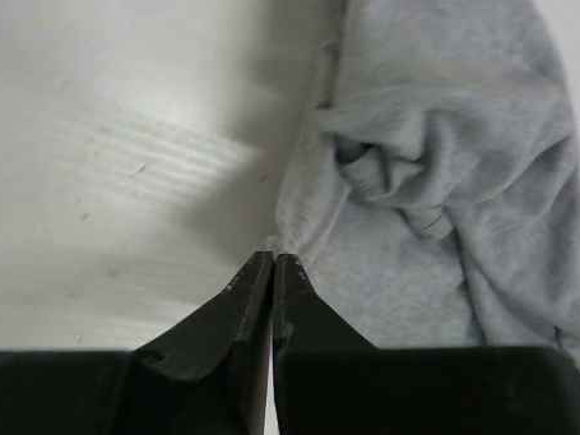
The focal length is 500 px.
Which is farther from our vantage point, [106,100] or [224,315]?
[106,100]

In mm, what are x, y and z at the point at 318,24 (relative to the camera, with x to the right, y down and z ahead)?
(14, -94, 242)

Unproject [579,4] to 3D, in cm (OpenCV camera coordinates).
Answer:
(21.9, -16.1, 36.9)

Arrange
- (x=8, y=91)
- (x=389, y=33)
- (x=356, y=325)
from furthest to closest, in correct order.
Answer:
(x=356, y=325)
(x=389, y=33)
(x=8, y=91)

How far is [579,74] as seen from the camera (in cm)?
37.2

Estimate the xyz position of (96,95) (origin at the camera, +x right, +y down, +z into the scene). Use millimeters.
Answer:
(-74, -47, 188)

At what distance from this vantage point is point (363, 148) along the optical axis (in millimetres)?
235

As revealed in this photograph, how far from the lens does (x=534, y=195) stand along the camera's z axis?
11.07 inches

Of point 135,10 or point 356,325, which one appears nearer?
point 135,10

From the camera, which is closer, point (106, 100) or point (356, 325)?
point (106, 100)

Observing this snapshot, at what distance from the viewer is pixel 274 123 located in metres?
0.231

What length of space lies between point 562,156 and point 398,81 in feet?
0.403

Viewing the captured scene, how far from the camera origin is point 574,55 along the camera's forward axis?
0.367 meters

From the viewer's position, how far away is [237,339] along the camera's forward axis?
82mm

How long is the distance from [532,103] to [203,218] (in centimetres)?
16.6

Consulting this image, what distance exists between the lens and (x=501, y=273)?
0.956 ft

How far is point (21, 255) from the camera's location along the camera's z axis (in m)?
0.177

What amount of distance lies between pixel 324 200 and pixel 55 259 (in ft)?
0.379

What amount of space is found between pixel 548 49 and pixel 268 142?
16.1cm

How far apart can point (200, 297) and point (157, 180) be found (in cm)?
5.4

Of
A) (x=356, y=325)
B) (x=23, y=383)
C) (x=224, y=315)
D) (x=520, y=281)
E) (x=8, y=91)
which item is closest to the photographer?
(x=23, y=383)

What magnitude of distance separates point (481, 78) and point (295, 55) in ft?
0.292

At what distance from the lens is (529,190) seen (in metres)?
0.281
